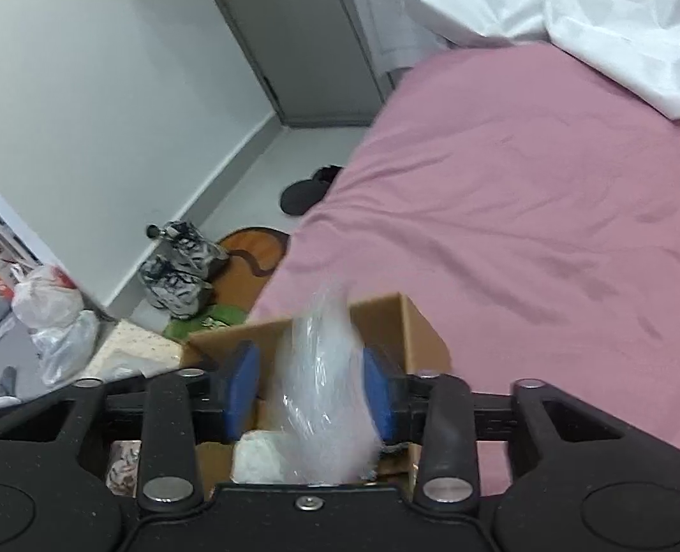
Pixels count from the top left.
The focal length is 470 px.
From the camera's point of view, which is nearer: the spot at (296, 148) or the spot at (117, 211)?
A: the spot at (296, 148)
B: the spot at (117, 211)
B
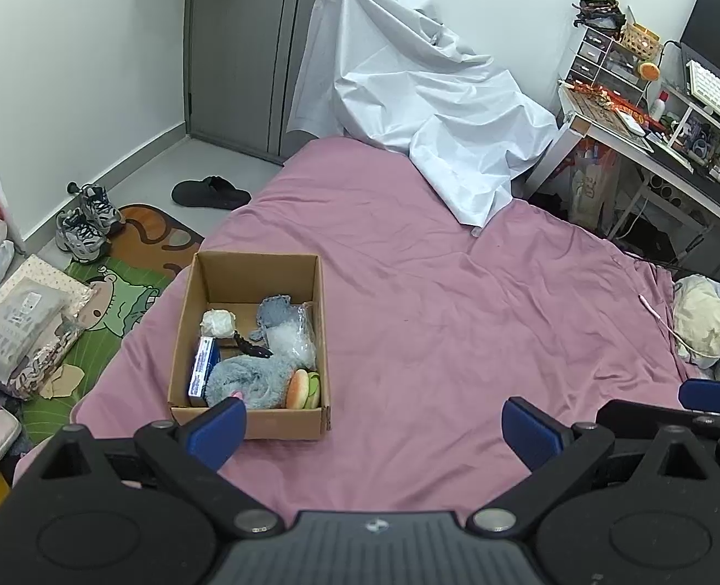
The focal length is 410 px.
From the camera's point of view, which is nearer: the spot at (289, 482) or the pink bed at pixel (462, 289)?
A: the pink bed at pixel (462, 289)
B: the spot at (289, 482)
B
